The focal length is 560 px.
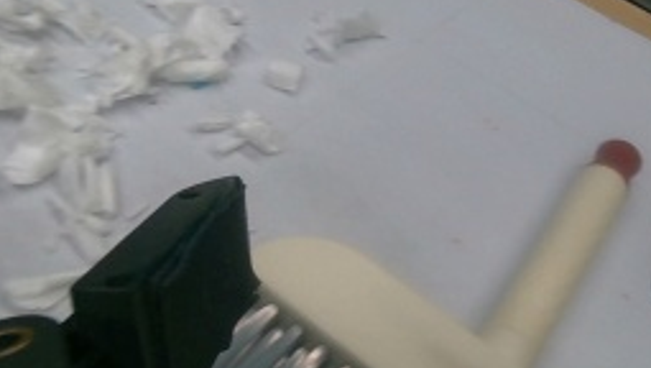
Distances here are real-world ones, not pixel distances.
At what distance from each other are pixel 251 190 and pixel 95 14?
0.125 m

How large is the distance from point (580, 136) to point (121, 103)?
22.3cm

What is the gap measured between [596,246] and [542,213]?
0.027m

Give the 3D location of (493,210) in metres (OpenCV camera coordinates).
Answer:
(0.074, 0.012, 0.236)

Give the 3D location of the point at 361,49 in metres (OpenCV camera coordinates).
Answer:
(0.020, -0.071, 0.297)

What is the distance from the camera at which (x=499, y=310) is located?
7.87 inches

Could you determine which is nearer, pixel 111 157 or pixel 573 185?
pixel 111 157

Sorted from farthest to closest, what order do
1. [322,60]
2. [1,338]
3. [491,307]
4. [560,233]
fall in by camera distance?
1. [322,60]
2. [560,233]
3. [491,307]
4. [1,338]

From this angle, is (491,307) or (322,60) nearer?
(491,307)

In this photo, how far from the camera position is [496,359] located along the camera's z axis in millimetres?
162

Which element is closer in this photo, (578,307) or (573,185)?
(578,307)

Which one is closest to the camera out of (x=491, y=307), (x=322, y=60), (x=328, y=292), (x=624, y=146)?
(x=328, y=292)

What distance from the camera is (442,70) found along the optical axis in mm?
299

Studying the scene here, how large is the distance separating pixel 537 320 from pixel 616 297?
45 mm

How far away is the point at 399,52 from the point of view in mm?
302

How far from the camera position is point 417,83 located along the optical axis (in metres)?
0.287

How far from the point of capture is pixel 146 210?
0.680 ft

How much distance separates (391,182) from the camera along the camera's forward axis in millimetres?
237

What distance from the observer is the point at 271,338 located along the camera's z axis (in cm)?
16.9

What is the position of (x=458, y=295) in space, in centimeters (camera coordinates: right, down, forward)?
(5.0, 4.2, 20.4)

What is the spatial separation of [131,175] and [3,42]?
91 millimetres

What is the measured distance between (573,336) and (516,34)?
210 mm

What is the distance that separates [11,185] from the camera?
20.6 centimetres
